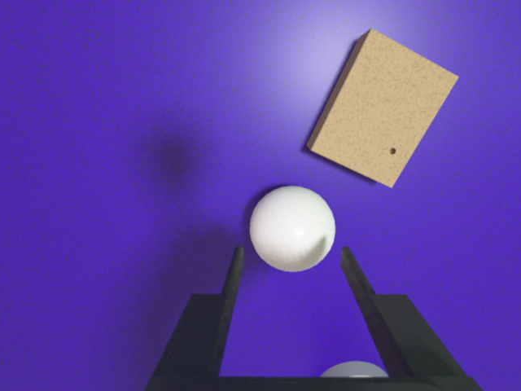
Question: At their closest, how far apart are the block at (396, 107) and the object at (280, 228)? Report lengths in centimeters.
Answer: Around 2.7 cm

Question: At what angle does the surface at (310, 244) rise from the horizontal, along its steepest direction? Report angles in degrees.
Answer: Around 20°

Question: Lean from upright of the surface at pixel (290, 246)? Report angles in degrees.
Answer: Around 82°

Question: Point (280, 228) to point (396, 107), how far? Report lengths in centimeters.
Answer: Around 12.0 cm

